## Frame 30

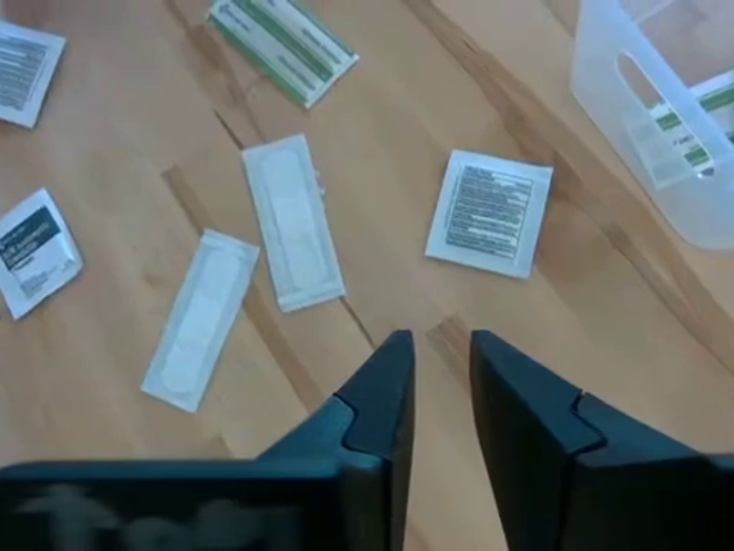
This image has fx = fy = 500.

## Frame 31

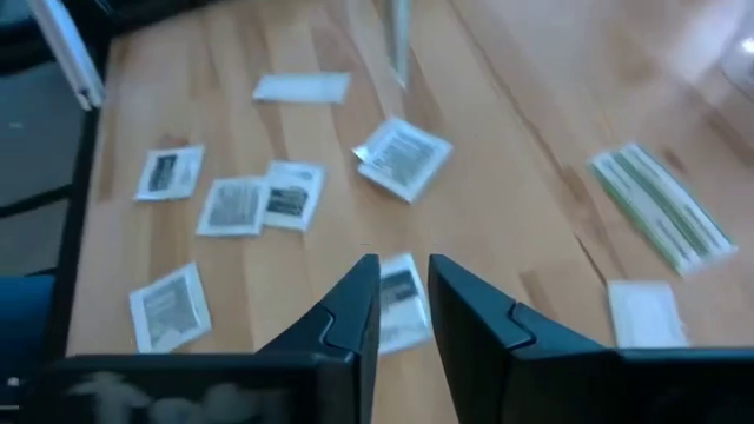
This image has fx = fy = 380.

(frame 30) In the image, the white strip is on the left.
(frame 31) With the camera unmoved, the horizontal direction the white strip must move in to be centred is left.
